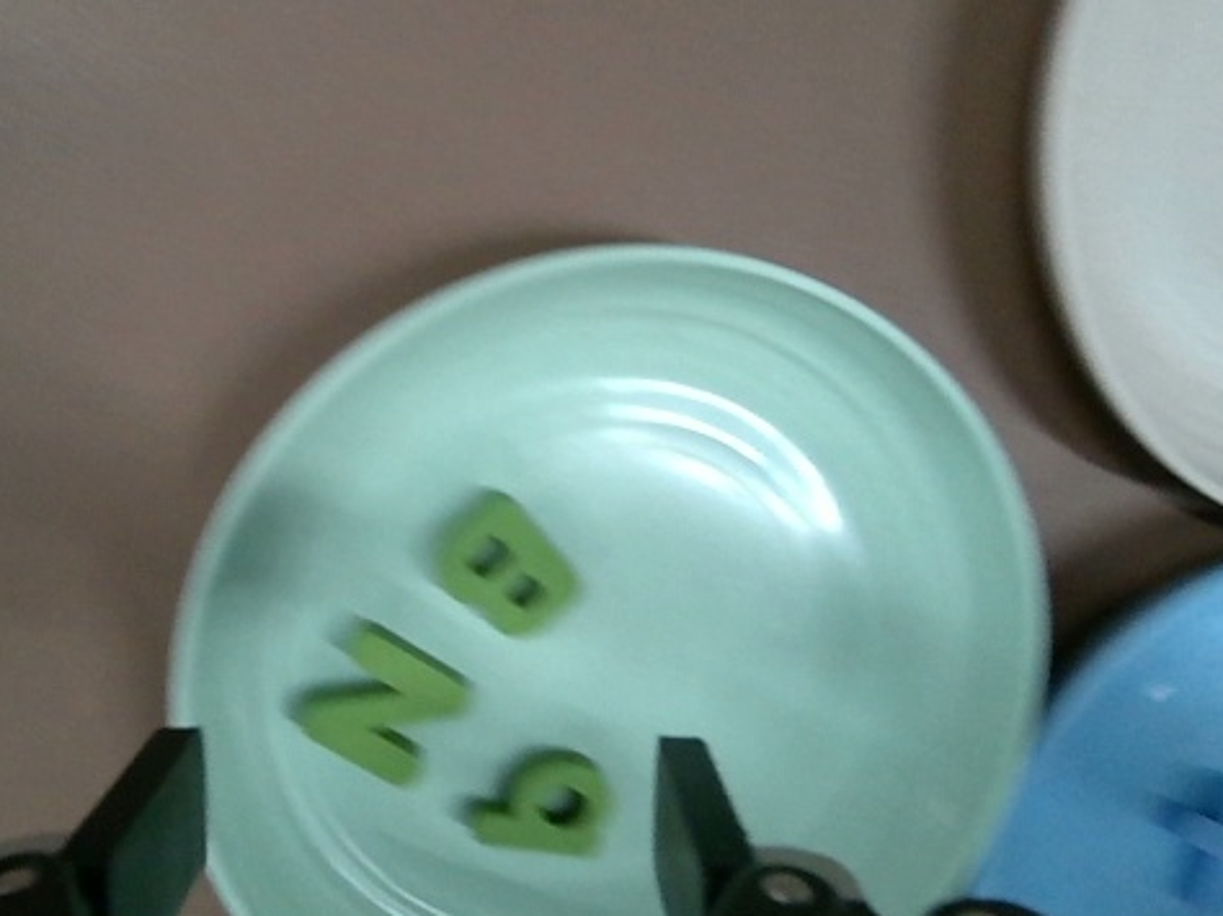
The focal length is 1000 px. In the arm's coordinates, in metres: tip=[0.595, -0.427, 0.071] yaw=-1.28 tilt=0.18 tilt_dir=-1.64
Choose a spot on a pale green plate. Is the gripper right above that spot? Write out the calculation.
Pale green plate: at (617, 620)
Going straight down, the gripper lands at: (401, 658)
Offset right in the picture ≈ 0.053 m
Offset up in the picture ≈ 0.002 m
Picture right, in the arm's axes = (cos(yaw), sin(yaw)) = (cos(-1.28), sin(-1.28)) = (0.287, -0.958)
Picture up, in the arm's axes = (-sin(yaw), cos(yaw)) = (0.958, 0.287)
Move = offset right × picture right + offset up × picture up = 0.053 × (0.287, -0.958) + 0.002 × (0.958, 0.287) = (0.017, -0.050) m
New position = tip + move = (0.595, -0.427) + (0.017, -0.050) = (0.612, -0.477) m
Distance to move = √(0.017² + (-0.050)²) = 0.053 m
Lined up (within 0.02 m)? 0.053 ≥ 0.02, so no
